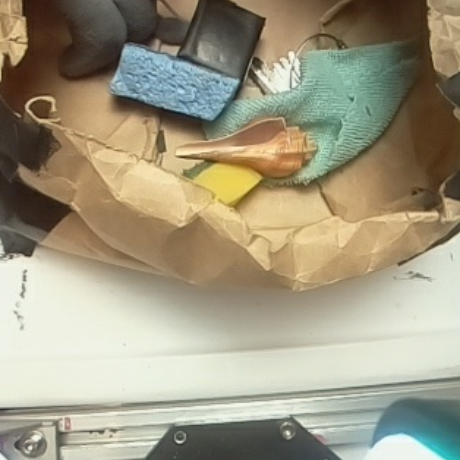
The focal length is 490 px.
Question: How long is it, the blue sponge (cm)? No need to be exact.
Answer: 6cm

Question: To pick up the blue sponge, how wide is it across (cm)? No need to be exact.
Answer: 3cm

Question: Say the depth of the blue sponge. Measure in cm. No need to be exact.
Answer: 26cm

